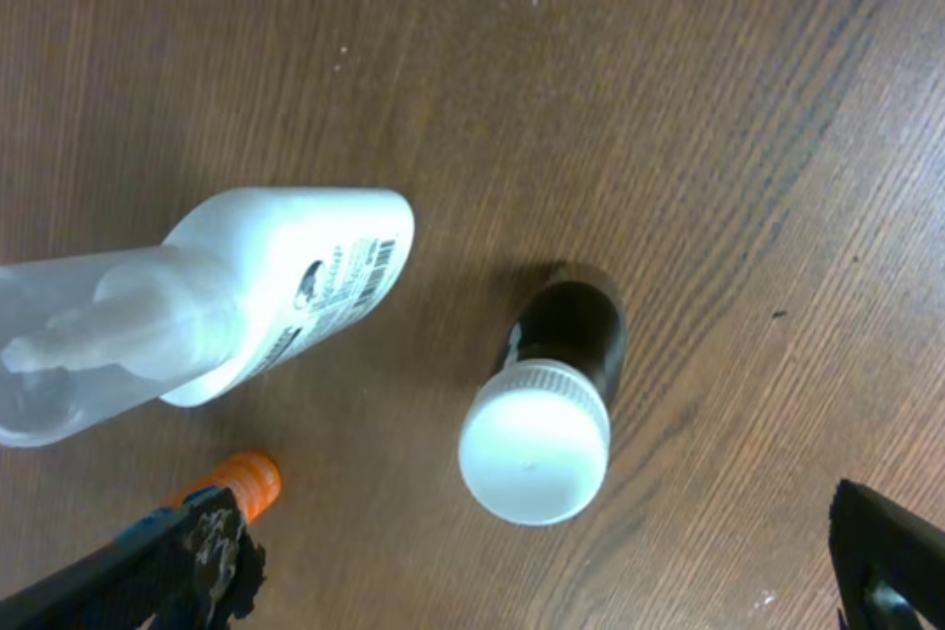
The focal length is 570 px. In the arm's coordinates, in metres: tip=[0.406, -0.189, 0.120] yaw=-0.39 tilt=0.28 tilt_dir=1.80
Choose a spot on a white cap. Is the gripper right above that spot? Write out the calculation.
White cap: at (546, 419)
Going straight down, the gripper lands at: (528, 476)
Gap right in the image ≈ 0.004 m
Gap up in the image ≈ 0.012 m
Image right, in the arm's axes = (cos(yaw), sin(yaw)) = (cos(-0.39), sin(-0.39)) = (0.925, -0.380)
Image up, in the arm's axes = (-sin(yaw), cos(yaw)) = (0.380, 0.925)
Move = gap right × image right + gap up × image up = 0.004 × (0.925, -0.380) + 0.012 × (0.380, 0.925) = (0.008, 0.010) m
Target = tip + move = (0.406, -0.189) + (0.008, 0.010) = (0.414, -0.179) m
Length of the move = √(0.008² + 0.010²) = 0.013 m
Lined up (within 0.02 m)? 0.013 < 0.02, so yes
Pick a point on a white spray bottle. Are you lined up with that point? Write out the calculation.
White spray bottle: at (205, 312)
Going straight down, the gripper lands at: (528, 476)
Gap right in the image ≈ -0.070 m
Gap up in the image ≈ 0.030 m
Image right, in the arm's axes = (cos(yaw), sin(yaw)) = (cos(-0.39), sin(-0.39)) = (0.925, -0.380)
Image up, in the arm's axes = (-sin(yaw), cos(yaw)) = (0.380, 0.925)
Move = gap right × image right + gap up × image up = -0.070 × (0.925, -0.380) + 0.030 × (0.380, 0.925) = (-0.053, 0.054) m
Target = tip + move = (0.406, -0.189) + (-0.053, 0.054) = (0.353, -0.135) m
Length of the move = √((-0.053)² + 0.054²) = 0.076 m
Lined up (within 0.02 m)? 0.076 ≥ 0.02, so no
